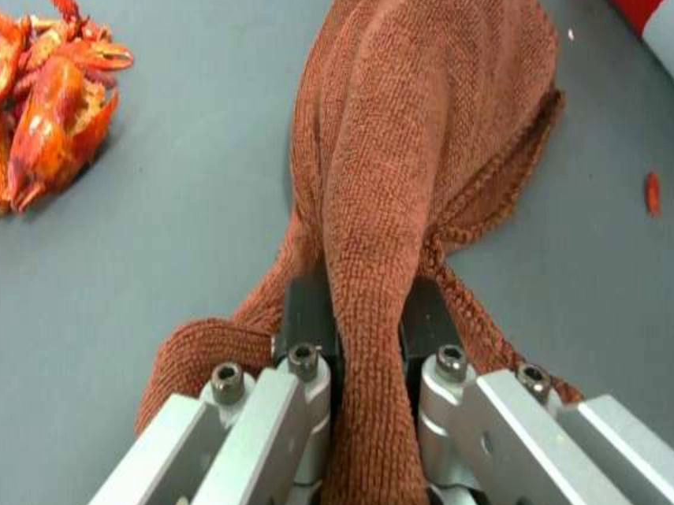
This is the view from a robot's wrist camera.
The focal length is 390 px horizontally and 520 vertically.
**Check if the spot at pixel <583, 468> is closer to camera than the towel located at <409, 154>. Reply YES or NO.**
YES

